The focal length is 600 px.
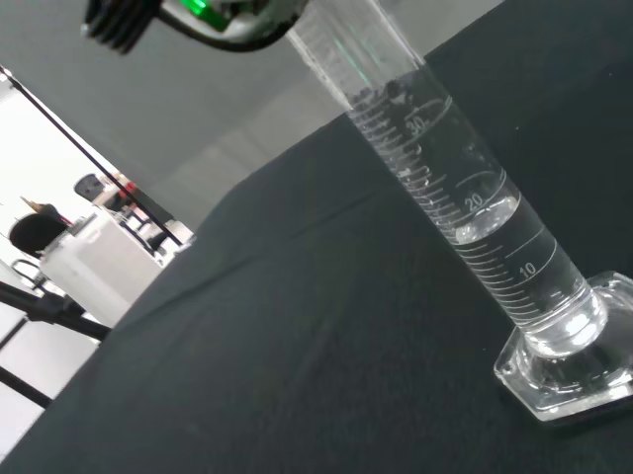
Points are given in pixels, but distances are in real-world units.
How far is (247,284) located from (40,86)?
215.4cm

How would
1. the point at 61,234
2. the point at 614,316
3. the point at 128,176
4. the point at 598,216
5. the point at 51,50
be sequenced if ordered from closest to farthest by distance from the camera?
the point at 614,316 < the point at 598,216 < the point at 51,50 < the point at 128,176 < the point at 61,234

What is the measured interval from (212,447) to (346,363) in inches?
3.84

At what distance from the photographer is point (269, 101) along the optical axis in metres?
1.96

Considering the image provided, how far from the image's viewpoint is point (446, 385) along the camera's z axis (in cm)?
24.6

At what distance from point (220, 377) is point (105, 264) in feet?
8.26

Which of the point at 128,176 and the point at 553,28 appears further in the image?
the point at 128,176

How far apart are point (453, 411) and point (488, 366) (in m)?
0.02

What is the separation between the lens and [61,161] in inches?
301.84

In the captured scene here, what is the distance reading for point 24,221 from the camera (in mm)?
3113

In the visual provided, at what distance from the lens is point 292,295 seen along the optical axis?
0.44 m

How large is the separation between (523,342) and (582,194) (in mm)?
105

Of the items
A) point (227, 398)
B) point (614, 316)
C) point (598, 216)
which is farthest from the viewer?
point (227, 398)

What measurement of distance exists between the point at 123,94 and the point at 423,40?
112.4cm

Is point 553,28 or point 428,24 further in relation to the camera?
point 428,24

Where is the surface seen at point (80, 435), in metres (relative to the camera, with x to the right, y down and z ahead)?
(-0.207, 0.173, 0.530)

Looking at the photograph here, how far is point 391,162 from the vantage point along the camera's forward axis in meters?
0.18

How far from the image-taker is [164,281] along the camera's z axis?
0.79 metres

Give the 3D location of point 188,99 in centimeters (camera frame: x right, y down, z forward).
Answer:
(-44.9, -47.8, 208.3)

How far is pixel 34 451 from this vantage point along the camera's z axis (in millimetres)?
595

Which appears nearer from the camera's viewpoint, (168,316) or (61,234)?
(168,316)

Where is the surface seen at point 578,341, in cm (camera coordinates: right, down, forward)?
(8.4, 3.4, 19.7)

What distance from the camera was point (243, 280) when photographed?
0.55 meters
